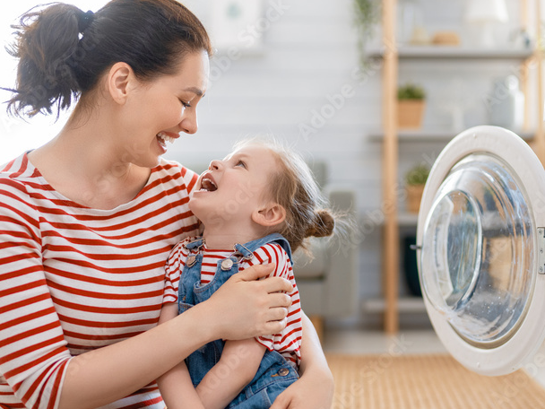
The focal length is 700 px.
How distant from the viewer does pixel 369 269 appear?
3813 millimetres

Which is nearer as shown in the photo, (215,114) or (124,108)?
(124,108)

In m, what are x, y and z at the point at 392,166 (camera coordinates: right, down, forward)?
(0.61, -0.19, 3.53)

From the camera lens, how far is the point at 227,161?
3.91 ft

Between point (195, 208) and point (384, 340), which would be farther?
point (384, 340)

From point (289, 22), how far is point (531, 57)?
128 centimetres

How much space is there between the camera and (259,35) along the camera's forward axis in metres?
3.79

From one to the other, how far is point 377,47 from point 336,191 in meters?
1.00

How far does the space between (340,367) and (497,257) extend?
1.59 meters

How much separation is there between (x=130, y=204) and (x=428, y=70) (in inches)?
118

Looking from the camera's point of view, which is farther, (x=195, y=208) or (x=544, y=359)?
(x=544, y=359)

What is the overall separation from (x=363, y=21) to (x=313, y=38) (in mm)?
302

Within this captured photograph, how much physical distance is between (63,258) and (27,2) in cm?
326

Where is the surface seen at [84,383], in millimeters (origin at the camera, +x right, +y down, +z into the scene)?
(-242, 231, 900)

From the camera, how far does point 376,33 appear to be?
12.3ft

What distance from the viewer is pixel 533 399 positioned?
2.27 m

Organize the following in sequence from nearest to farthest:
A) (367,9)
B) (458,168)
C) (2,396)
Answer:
(2,396) → (458,168) → (367,9)

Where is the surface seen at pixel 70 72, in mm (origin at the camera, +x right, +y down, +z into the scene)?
(-306, -200, 1068)

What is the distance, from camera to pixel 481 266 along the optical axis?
1.34 m

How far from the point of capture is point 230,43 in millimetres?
3758

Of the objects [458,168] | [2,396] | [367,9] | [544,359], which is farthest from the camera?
[367,9]

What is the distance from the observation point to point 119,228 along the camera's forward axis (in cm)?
107

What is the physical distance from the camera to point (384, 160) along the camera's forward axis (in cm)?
378
